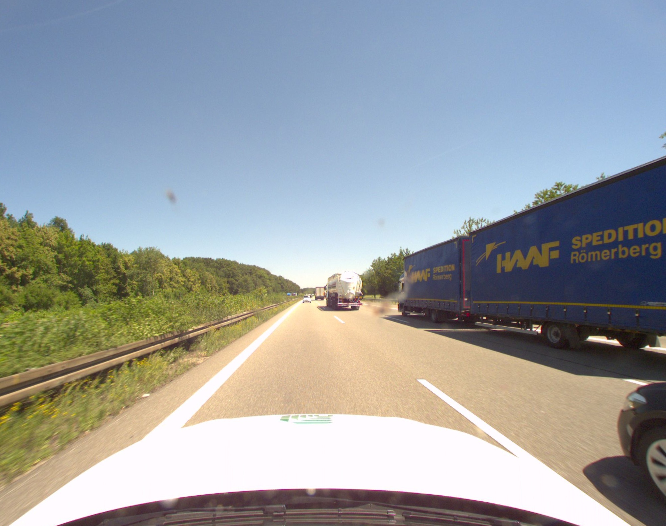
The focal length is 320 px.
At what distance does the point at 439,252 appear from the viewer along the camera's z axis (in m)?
16.7

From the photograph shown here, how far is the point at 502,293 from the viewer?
11.5m

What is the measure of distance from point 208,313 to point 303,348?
3483mm

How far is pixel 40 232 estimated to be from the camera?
43679mm

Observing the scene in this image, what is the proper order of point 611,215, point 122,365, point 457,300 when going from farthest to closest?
1. point 457,300
2. point 611,215
3. point 122,365

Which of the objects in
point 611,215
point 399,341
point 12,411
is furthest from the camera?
point 399,341

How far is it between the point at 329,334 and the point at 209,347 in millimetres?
5301

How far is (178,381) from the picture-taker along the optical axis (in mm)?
5402

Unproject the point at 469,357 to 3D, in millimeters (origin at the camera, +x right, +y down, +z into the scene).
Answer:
(3153, 2219, 7805)

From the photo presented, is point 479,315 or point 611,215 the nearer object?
point 611,215

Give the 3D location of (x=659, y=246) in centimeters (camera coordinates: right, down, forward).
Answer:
(605, -25, 675)

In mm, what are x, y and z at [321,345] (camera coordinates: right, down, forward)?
(-385, 2468, 9542)

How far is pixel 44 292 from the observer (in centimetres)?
3173

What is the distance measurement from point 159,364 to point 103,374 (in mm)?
972

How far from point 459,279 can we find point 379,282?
6538 centimetres

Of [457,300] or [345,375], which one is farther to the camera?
[457,300]

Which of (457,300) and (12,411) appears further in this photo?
(457,300)

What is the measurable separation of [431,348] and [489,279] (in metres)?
5.10

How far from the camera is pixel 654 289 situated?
22.2 ft

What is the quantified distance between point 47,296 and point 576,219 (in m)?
43.7

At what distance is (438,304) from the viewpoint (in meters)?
16.6

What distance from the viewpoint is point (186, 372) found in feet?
20.5

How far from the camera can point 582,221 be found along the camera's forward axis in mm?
8461
